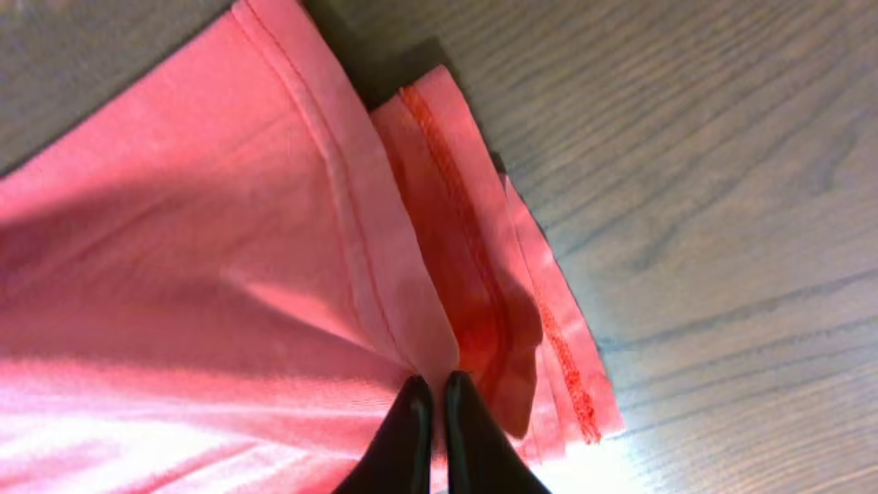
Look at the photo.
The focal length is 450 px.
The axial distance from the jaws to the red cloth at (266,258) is 8 cm.
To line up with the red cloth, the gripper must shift left.
